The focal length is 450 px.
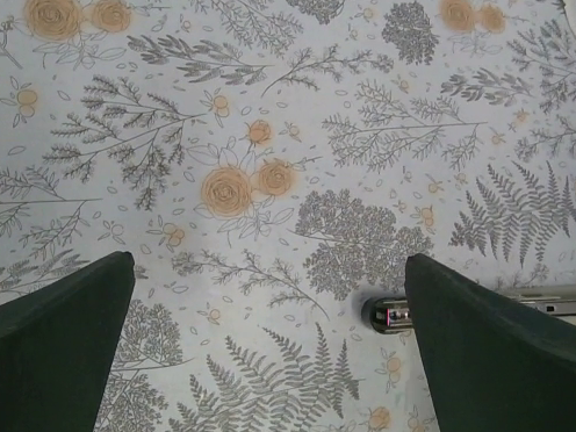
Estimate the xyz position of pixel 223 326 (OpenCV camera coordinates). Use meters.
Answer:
(-0.048, 0.083, 0.339)

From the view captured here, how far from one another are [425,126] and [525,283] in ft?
0.577

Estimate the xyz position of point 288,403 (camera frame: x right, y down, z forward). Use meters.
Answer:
(0.000, 0.144, 0.349)

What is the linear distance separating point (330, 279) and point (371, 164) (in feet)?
0.343

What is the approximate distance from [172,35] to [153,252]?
0.556 ft

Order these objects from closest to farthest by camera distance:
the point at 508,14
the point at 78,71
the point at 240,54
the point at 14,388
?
the point at 14,388 → the point at 78,71 → the point at 240,54 → the point at 508,14

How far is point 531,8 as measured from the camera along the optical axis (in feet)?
1.515

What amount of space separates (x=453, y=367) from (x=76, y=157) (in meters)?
0.293

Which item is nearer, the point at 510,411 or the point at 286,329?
the point at 510,411

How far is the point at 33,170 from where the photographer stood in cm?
30.9

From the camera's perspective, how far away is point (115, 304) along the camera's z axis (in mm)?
132

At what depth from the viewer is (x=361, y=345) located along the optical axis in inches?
14.62

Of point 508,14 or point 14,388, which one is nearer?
point 14,388

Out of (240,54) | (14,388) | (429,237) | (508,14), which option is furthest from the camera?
(508,14)

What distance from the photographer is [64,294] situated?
0.102m

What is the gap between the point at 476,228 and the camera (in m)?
0.416

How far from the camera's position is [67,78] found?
32.1cm

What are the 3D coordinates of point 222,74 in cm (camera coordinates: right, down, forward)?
(-5.2, -11.3, 35.6)

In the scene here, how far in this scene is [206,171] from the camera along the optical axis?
34.6 cm

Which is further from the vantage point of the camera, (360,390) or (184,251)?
(360,390)

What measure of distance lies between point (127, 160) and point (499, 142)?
1.114ft

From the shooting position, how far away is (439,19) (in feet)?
1.396
